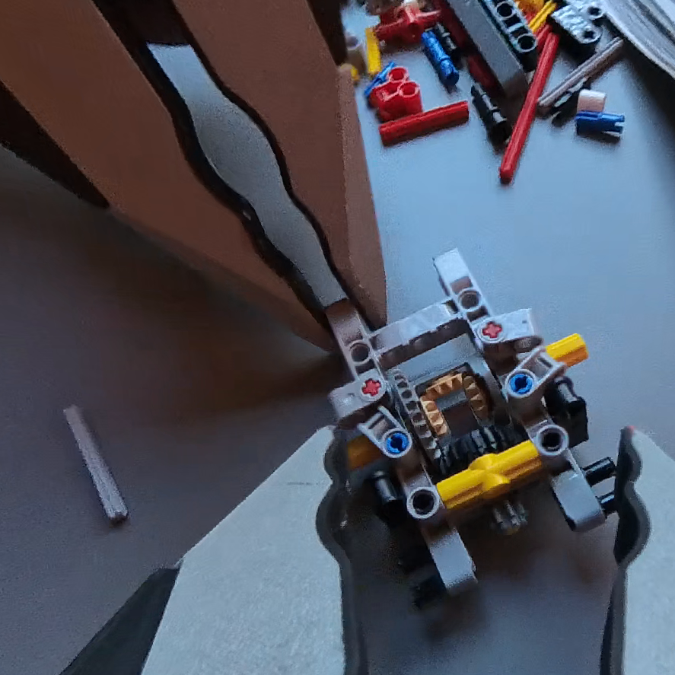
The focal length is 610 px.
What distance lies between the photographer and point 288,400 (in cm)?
18.6

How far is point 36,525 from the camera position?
18.6 centimetres

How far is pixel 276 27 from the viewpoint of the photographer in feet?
0.504

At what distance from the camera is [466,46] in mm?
242

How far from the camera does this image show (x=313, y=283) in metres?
0.206

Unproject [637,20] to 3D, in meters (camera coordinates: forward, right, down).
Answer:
(0.222, 0.103, -0.104)

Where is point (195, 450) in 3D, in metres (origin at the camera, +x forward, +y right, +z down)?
(0.185, -0.039, 0.035)

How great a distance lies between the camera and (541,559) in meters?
0.140

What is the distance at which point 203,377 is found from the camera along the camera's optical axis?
19.8 centimetres

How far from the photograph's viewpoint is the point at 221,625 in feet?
0.264

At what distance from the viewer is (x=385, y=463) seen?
164mm

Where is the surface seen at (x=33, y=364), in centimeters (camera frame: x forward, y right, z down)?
(21.8, -8.9, 1.3)
